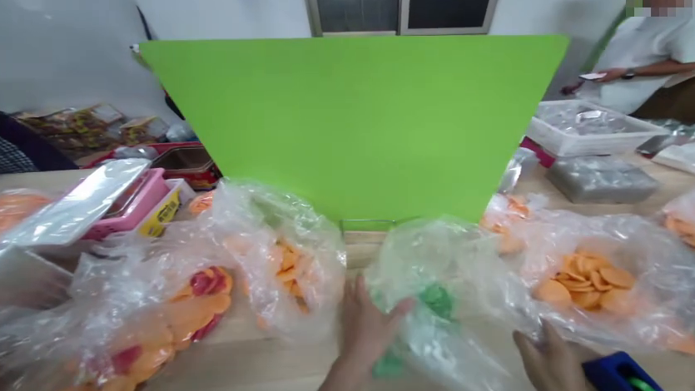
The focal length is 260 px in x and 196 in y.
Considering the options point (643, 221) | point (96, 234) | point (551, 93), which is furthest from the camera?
point (551, 93)

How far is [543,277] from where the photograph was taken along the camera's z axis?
0.487m

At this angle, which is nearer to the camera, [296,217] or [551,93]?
[296,217]

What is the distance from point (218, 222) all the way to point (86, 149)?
8.517 feet

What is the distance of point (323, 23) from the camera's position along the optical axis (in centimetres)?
148.5

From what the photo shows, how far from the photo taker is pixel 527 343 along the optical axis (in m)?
0.336

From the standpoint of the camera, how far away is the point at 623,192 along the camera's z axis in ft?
2.341

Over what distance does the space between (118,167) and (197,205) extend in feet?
1.116

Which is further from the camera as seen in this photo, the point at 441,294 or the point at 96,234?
the point at 96,234

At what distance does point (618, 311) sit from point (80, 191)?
1326 mm

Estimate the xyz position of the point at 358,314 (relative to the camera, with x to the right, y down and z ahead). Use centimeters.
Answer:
(1.9, 21.7, 39.2)

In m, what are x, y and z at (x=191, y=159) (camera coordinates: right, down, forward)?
(-0.599, -0.196, 1.088)

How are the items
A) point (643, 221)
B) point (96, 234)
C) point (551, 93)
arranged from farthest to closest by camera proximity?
point (551, 93), point (96, 234), point (643, 221)

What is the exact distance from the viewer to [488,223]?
26.02 inches

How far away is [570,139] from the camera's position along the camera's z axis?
2.505ft

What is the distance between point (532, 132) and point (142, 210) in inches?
53.15

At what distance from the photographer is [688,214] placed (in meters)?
0.634

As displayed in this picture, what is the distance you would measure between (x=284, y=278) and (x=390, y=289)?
0.965ft

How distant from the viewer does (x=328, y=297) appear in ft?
1.657

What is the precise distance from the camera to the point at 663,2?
32.38 inches

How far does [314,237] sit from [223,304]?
0.957 ft

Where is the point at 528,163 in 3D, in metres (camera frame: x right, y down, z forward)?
(0.631, -0.148, 0.834)
